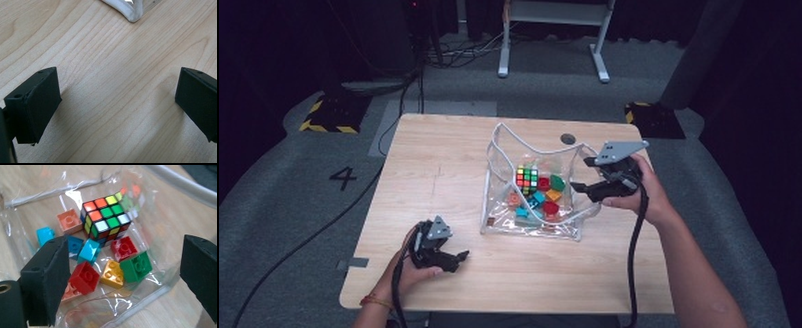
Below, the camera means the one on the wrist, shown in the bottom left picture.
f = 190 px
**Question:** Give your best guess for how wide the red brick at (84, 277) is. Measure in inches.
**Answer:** 1.4 inches

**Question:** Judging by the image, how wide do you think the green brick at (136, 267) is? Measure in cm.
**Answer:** 4.1 centimetres

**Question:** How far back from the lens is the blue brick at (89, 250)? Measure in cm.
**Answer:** 26.3 centimetres

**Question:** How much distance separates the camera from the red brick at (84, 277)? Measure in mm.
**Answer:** 243 millimetres

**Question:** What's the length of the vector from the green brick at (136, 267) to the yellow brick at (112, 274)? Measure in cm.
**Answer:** 3.6 centimetres

